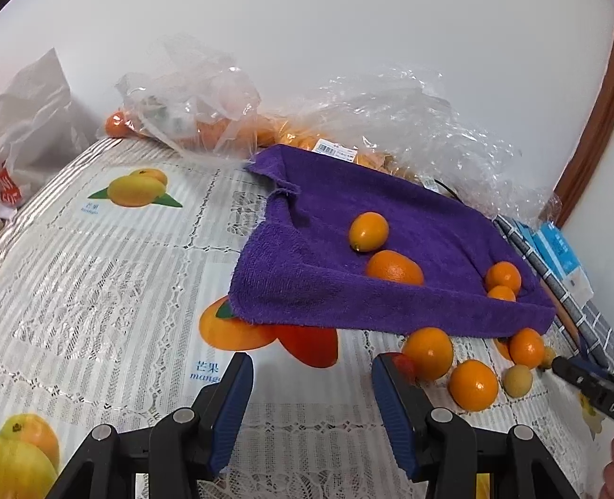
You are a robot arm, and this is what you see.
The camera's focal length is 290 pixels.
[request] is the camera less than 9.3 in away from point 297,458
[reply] Yes
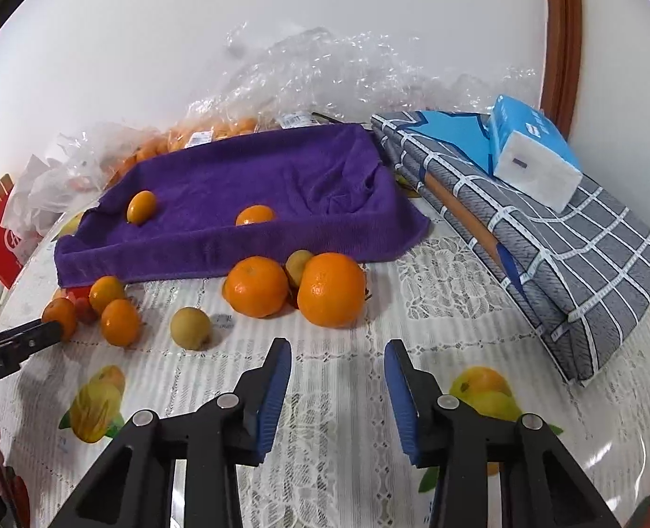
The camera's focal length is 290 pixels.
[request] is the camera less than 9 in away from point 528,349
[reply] Yes
